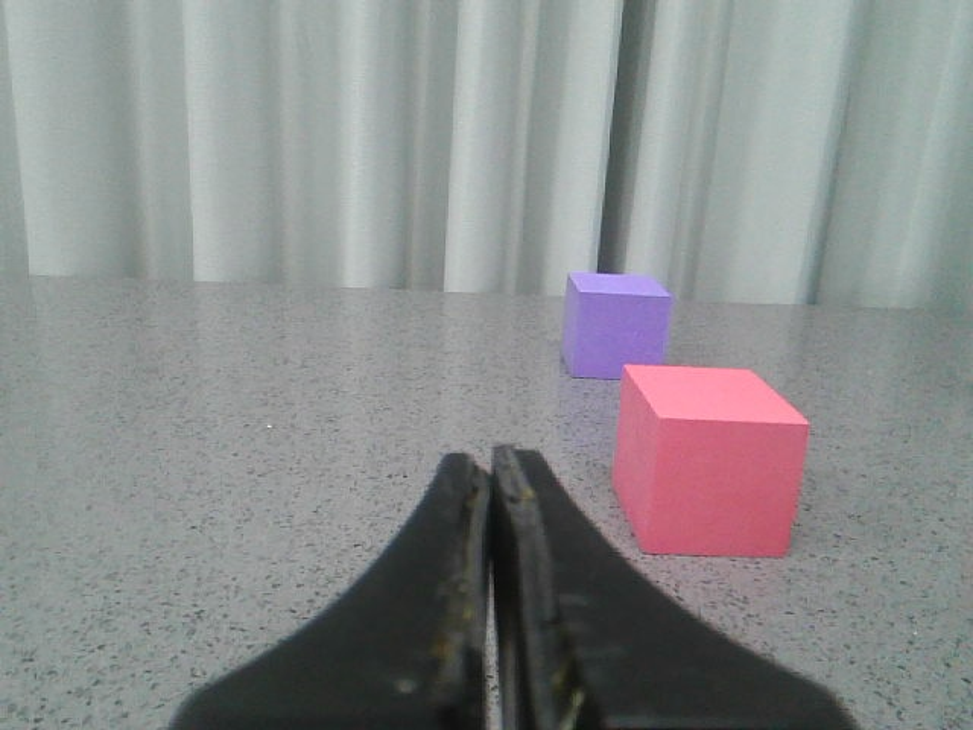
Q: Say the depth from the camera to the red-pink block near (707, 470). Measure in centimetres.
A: 30
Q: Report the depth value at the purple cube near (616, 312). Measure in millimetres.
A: 491
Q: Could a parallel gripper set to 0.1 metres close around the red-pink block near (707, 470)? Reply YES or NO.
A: YES
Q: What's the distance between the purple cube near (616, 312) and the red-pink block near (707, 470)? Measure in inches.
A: 8
